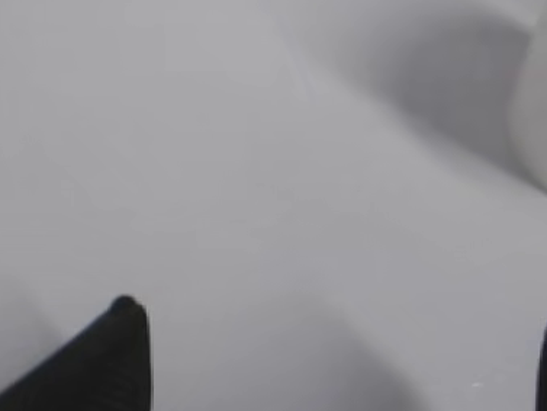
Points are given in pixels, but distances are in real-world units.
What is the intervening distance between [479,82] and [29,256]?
129 millimetres

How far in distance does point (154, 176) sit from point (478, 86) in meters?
0.10

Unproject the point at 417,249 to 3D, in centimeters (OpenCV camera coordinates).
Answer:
(3.4, 1.0, 16.8)

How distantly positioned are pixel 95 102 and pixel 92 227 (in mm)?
37

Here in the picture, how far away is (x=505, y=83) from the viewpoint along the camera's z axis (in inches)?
8.07

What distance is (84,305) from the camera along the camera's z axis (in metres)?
0.16

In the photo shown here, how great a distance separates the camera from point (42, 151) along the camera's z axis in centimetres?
17.5

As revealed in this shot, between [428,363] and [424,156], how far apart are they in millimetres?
58

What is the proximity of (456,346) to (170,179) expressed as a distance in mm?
78

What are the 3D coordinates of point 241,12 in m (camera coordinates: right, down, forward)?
(-0.010, -0.058, 0.214)

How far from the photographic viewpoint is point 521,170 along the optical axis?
0.610 ft

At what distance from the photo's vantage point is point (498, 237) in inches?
6.78

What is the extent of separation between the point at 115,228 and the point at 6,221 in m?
0.02

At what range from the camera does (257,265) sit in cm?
16.4

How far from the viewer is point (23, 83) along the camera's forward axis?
186 mm

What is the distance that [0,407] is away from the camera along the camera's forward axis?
0.295 feet

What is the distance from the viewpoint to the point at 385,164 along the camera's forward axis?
185mm

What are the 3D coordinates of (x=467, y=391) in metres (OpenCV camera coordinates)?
(0.041, 0.039, 0.150)
